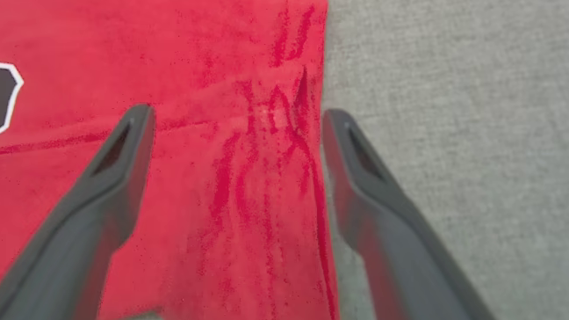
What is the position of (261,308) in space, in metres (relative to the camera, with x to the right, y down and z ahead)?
(-0.008, 0.044, 0.138)

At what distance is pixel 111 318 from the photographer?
5.75 inches

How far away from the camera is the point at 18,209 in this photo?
16.5 cm

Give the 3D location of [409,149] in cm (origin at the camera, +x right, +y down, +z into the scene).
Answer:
(4.2, -0.4, 15.0)

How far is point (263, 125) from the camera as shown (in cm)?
15.8

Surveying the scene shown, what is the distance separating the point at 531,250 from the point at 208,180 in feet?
0.335

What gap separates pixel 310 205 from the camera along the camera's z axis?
0.146 metres

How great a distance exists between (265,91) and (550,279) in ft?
0.345

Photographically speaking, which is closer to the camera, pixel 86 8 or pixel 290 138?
pixel 290 138

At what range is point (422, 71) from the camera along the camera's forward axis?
159 millimetres

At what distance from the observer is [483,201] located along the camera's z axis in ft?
0.464

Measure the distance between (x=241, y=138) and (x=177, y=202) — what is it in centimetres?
3.3

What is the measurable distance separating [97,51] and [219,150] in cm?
8.2

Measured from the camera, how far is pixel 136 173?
88 millimetres

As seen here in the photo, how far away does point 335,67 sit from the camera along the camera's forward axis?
0.537 feet

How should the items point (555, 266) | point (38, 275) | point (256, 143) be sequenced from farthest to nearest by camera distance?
1. point (256, 143)
2. point (555, 266)
3. point (38, 275)

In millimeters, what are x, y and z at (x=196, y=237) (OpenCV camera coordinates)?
(-30, 26, 148)

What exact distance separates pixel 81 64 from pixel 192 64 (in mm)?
55

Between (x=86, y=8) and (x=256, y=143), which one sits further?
(x=86, y=8)

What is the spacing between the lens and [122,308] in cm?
14.7

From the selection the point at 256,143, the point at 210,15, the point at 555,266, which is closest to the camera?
the point at 555,266

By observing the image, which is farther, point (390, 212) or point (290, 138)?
point (290, 138)

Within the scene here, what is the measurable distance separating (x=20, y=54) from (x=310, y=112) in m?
0.147
